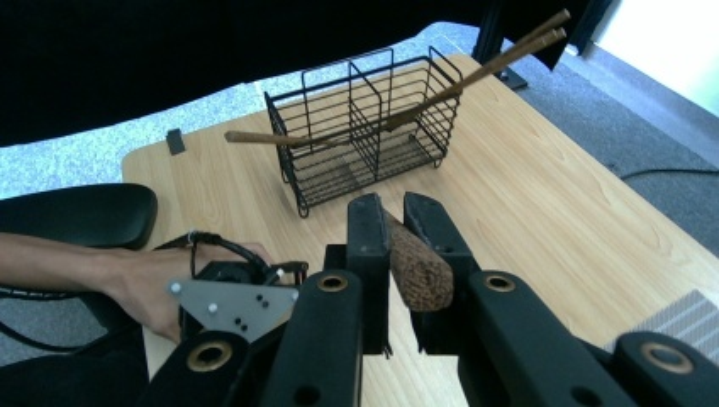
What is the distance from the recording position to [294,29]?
128.0 centimetres

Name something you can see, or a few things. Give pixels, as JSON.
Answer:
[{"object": "basket", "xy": [365, 141]}]

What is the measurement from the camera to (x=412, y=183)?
0.487 meters

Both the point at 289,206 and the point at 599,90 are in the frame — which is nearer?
the point at 289,206

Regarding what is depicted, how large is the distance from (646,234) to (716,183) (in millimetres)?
1256

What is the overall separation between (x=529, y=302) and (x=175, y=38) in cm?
132.6

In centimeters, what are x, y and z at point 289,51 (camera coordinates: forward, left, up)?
(133.9, 25.3, 55.0)

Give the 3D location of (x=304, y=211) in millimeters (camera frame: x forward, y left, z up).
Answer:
(462, 68, -10)

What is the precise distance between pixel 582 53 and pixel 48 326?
2382 mm

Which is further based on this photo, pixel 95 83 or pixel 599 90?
pixel 599 90

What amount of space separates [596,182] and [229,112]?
4.615 ft

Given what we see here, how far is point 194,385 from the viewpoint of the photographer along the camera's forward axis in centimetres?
5.1

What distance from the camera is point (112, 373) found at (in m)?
0.389

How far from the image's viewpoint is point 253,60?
1.308 meters

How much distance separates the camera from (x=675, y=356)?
0.179 feet

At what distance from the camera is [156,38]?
1.105m

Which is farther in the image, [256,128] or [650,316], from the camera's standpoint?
[256,128]

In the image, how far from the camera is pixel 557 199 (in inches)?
18.42
